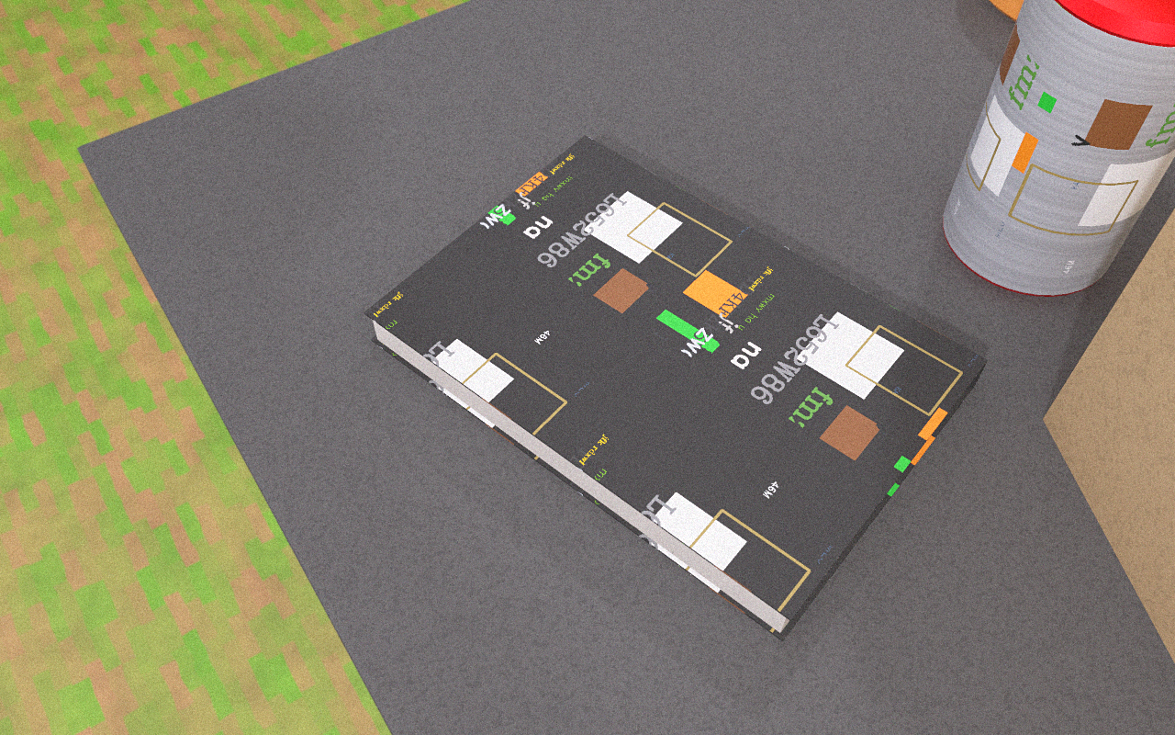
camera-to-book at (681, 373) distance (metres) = 0.362
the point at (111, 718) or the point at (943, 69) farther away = point at (111, 718)
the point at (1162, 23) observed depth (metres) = 0.308
